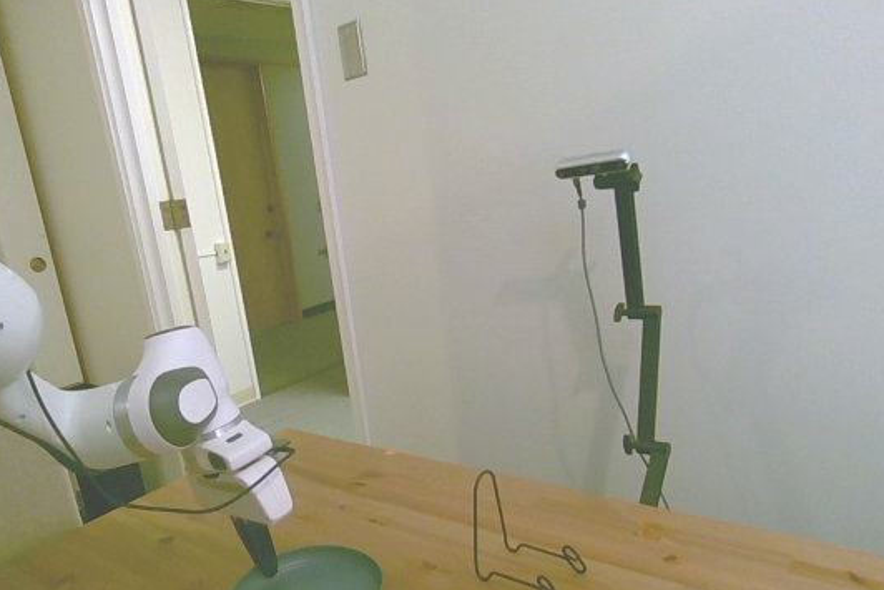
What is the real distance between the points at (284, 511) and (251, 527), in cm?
8.3
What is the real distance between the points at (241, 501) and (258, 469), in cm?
6.4
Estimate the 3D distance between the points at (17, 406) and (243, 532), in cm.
33.5
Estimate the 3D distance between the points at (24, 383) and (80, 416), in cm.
7.4
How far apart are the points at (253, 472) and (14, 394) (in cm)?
26.5
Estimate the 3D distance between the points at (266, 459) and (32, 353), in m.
0.309
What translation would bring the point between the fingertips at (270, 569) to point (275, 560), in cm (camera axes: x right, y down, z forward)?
0.8, -1.3, -0.6
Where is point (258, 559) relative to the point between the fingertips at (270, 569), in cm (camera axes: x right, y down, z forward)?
-1.3, -1.8, -1.4
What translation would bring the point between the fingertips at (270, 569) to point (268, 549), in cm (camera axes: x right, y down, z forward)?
0.1, -3.2, -1.6
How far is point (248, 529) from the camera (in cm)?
85.3
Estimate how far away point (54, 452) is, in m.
0.725
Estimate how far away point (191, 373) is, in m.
0.743
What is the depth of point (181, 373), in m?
0.733
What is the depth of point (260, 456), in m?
0.785
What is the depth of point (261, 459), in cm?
79.1
